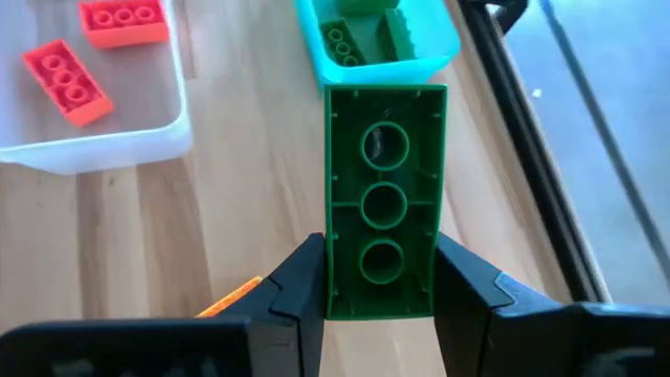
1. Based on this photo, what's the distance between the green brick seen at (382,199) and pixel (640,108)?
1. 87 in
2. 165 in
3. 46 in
1
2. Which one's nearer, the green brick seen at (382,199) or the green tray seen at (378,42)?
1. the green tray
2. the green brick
2
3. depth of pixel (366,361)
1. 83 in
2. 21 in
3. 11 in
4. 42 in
3
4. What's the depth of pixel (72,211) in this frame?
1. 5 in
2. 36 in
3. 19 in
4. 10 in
4
